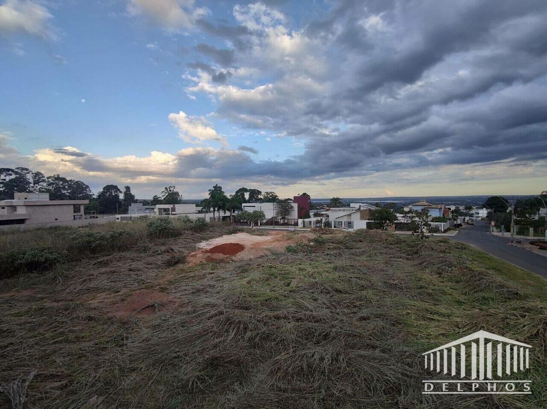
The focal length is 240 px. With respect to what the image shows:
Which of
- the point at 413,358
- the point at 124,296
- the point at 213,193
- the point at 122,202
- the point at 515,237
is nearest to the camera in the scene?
the point at 413,358

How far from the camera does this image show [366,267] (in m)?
7.85

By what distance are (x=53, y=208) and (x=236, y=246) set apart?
93.7 feet

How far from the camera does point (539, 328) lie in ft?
11.7

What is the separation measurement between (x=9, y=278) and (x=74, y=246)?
2.14 m

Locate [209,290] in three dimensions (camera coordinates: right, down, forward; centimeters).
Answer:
(-164, 221, 618)

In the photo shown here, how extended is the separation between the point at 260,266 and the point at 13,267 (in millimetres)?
8007

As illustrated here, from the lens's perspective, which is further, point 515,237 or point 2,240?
point 515,237

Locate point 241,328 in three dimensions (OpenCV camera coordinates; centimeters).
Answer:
(-54, 206, 400)

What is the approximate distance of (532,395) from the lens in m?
2.70

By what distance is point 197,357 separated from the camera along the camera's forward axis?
335 cm

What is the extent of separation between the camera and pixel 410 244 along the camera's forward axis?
12094 mm

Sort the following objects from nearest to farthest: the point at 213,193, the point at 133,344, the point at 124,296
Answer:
the point at 133,344 → the point at 124,296 → the point at 213,193

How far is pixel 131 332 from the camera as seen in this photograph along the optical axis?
13.9ft

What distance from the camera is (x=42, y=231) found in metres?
13.0

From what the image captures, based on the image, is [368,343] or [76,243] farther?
[76,243]

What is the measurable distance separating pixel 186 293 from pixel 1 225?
29.9 metres

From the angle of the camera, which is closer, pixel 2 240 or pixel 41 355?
pixel 41 355

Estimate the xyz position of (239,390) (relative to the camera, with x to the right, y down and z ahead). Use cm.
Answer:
(-40, 216, 279)

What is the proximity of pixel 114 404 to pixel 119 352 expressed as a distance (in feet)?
3.68

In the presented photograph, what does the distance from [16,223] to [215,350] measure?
34546 mm

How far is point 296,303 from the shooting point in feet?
16.4

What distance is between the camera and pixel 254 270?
24.7ft
